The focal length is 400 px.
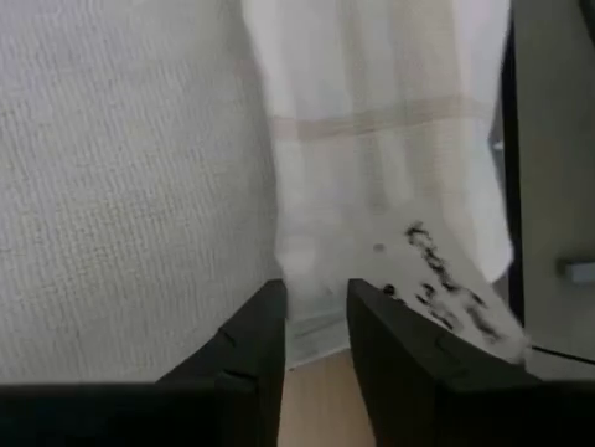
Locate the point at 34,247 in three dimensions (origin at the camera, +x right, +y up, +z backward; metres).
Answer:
(-0.066, -0.006, -0.097)

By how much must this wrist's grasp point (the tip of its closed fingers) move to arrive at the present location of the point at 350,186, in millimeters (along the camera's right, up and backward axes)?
(12, 30, -18)

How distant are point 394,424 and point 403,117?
0.302ft

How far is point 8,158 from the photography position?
9.4cm

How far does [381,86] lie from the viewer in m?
0.13

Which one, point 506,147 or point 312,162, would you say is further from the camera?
point 506,147

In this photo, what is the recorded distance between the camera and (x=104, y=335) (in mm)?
104

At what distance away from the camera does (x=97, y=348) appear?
0.10 m

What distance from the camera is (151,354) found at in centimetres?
10.9

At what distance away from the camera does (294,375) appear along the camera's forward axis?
0.12 meters

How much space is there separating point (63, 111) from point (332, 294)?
0.287ft

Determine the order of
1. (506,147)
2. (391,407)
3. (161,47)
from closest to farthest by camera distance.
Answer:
1. (391,407)
2. (161,47)
3. (506,147)

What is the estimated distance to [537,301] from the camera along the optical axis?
1.43 m

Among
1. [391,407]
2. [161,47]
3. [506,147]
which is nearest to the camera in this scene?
[391,407]

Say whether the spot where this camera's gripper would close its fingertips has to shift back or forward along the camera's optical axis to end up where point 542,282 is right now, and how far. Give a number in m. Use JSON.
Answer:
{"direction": "forward", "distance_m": 1.326}

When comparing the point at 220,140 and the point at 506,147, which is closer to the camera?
the point at 220,140

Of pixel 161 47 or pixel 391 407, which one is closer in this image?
pixel 391 407

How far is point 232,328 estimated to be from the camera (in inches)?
2.87

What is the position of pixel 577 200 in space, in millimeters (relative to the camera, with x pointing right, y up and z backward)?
(1007, 82, -1499)

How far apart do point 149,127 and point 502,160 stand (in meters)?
1.43

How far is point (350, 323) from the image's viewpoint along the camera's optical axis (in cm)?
10.1

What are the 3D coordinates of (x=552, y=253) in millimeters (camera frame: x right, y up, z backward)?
(891, -107, -1452)

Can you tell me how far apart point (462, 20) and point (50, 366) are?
160mm

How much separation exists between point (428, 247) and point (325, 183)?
0.04 meters

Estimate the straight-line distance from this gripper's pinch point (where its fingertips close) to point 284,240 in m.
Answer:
0.02

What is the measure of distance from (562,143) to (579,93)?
0.20 metres

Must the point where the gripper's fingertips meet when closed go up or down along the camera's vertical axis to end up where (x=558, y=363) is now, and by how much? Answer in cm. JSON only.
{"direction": "down", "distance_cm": 48.4}
